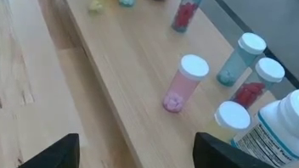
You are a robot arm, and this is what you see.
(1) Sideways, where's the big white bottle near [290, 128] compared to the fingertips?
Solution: 127 mm to the right
